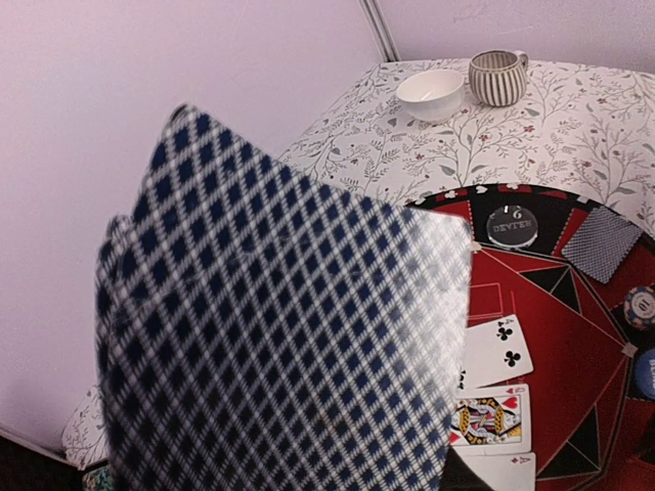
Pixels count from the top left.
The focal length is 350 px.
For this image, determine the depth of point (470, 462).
22.9 cm

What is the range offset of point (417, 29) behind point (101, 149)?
30.5 cm

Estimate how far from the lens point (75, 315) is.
45.7 cm

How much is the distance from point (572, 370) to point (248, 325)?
31.1 cm

